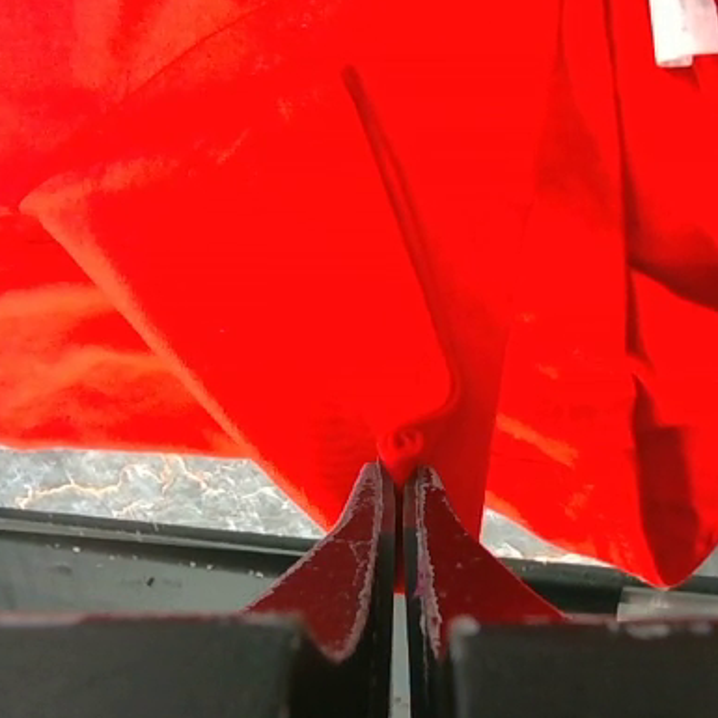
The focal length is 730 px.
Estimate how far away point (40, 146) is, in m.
0.307
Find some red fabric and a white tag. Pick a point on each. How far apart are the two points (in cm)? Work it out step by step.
Red fabric: at (616, 239), depth ~ 21.5 cm
White tag: at (687, 30), depth ~ 18.3 cm
Offset in the image plane ~ 4.8 cm
Depth offset = 21.5 - 18.3 = 3.2 cm
Distance = sqrt(offset in the image plane**2 + depth offset**2) = sqrt(4.8**2 + 3.2**2) = 5.8 cm
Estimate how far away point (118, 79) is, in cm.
27.3
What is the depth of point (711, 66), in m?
0.186
